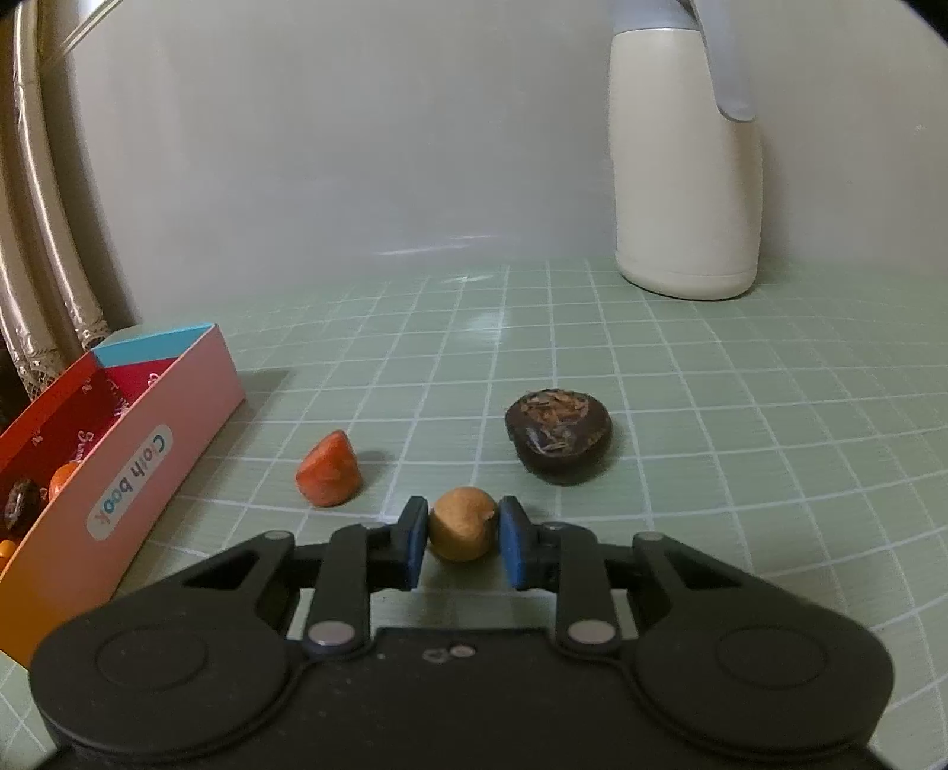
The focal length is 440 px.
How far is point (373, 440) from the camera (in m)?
0.229
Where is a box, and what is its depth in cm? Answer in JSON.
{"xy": [140, 407], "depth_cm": 18.7}
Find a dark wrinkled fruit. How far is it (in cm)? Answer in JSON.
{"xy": [561, 431], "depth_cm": 17.6}
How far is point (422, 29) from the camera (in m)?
0.318
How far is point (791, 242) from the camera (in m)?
0.360
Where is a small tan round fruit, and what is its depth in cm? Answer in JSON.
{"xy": [462, 525], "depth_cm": 13.0}
